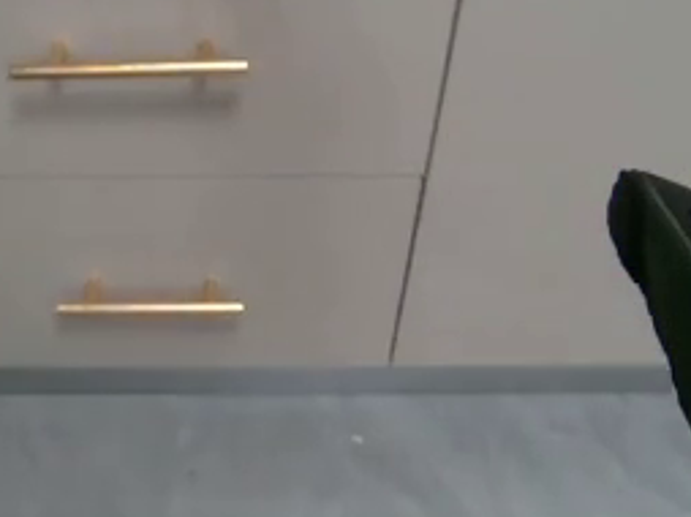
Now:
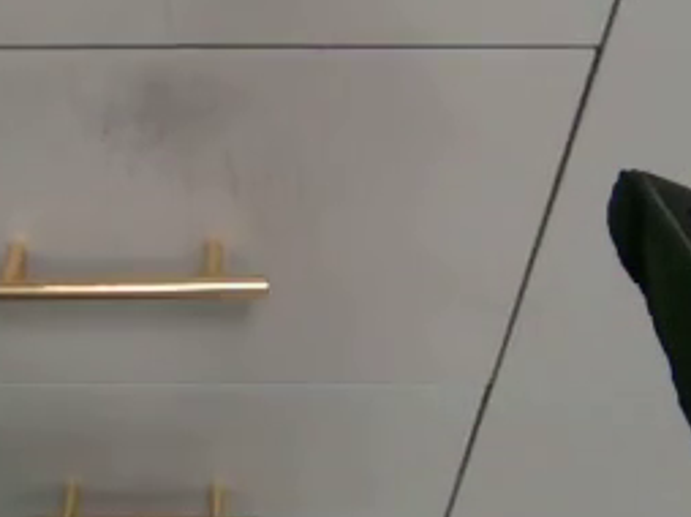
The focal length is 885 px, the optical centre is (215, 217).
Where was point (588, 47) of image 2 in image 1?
out of view
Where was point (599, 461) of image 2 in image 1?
[521, 266]
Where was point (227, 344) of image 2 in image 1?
[218, 143]
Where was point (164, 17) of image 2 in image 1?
out of view
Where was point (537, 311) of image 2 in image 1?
[456, 111]
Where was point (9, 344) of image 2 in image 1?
[49, 143]
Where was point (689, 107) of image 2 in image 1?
out of view
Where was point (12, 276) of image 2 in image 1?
[55, 72]
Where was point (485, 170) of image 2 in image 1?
out of view
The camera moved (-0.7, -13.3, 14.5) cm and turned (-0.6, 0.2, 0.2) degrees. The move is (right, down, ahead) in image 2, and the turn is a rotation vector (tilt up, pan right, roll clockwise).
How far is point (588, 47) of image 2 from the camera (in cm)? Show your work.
Same point in image 1: out of view, so can't triangulate
Depth ≈ 35.2 cm
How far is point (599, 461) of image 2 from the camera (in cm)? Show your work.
Same point in image 1: (521, 266)
Lens distortion: small
Without the rotation = (521, 266) rotated by (0.6, -0.2, -0.2) degrees = (518, 256)
Shift in y = 256 − 461 = -205 px
Pixels from centre = 256 − 217 = 39 px
Depth = (focal length × move down − pixels from centre × move ahead) / shift = (885 × (-13.3) − 39 × 14.5) / (-205) = (-11770.5 − 565.5) / (-205) = -12336 / (-205) = 60.2 cm
